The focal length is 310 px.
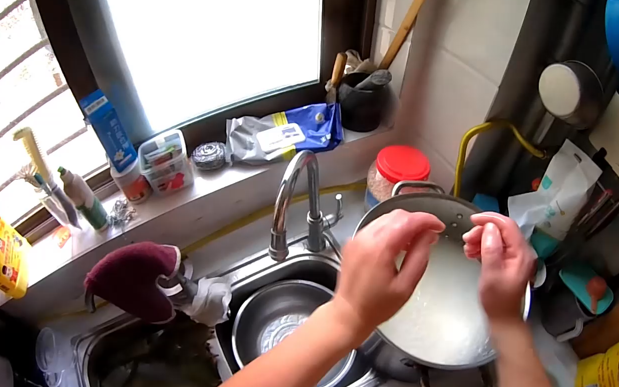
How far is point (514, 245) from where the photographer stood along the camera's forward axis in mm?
244

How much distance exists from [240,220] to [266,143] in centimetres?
18.1

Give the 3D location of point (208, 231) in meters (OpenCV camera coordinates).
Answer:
(-0.222, 0.079, 0.648)

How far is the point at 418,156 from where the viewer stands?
24.57 inches

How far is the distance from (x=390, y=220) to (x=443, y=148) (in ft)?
1.636

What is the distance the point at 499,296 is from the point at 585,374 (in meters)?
0.617

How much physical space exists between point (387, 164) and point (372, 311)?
420 mm

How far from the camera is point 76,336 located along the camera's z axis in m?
0.525

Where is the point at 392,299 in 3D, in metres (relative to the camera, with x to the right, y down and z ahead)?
(0.069, 0.087, 0.237)

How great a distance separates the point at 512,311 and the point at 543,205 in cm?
35.1

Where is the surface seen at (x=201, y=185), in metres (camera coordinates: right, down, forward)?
(-0.229, -0.023, 0.626)

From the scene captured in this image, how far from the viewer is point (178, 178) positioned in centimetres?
58.4

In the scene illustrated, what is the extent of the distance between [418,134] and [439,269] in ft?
1.048

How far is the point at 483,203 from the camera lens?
0.632m

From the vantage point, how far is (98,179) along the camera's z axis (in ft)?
1.917

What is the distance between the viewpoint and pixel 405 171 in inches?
23.69

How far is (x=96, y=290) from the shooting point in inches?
14.26

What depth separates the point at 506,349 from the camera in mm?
235
